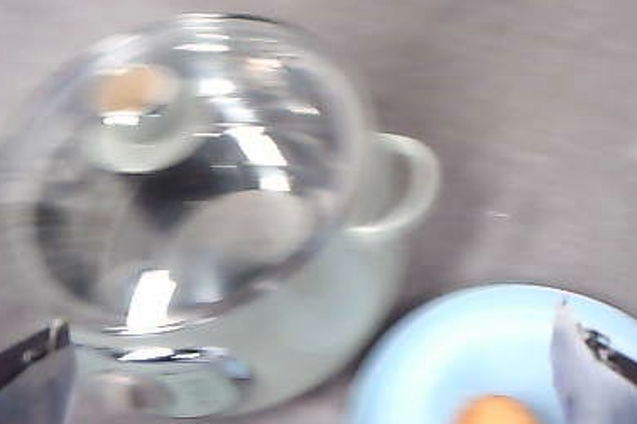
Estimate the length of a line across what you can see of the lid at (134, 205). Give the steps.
True size ~ 22.0 cm
Endpoints: (34, 287), (321, 54)
Size in the image = sqrt((321 - 34)**2 + (287 - 54)**2) = 370 px
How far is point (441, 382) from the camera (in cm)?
47.0
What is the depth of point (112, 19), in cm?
78.7
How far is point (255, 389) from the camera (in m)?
0.447
